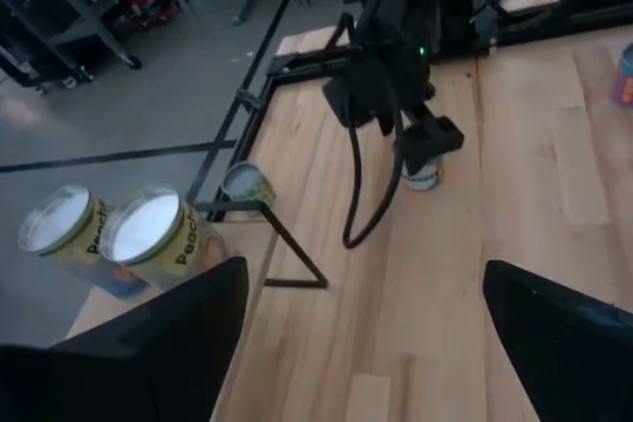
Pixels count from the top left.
> hmm, the silver-topped can at (62, 226)... left of my hand or right?
Left!
> Please estimate how far the silver-topped can at (62, 226) lies ahead of the gripper tips along its pointing axis. Answer in centimeters.
18.2 centimeters ahead.
